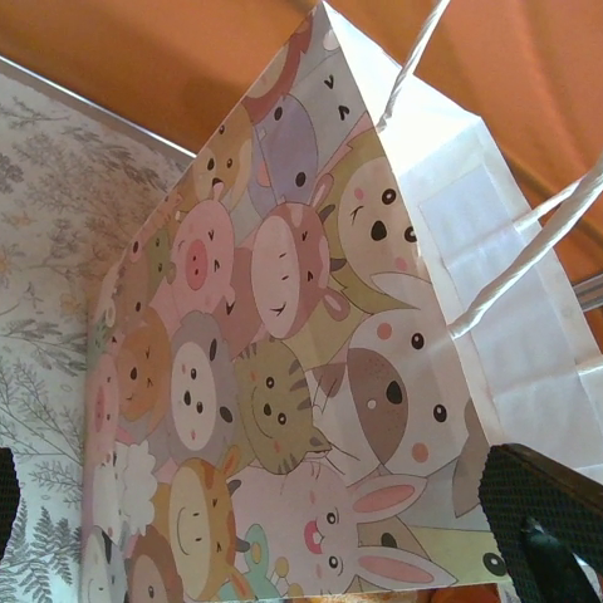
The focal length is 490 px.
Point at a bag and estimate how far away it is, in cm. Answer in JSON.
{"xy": [292, 427], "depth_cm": 17.1}
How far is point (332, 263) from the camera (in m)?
0.17
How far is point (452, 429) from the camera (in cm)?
12.5
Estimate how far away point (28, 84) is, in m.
0.44
